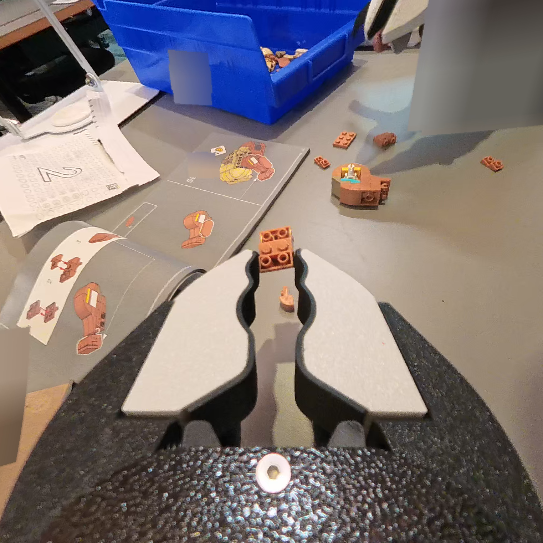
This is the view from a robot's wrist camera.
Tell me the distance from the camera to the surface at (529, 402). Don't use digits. fifteen centimetres
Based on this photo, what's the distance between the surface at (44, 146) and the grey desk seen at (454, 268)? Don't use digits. forty-eight centimetres
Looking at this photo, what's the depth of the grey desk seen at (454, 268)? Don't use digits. twenty centimetres
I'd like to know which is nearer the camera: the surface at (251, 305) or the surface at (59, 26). the surface at (251, 305)
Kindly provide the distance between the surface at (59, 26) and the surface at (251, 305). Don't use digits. fifty-four centimetres
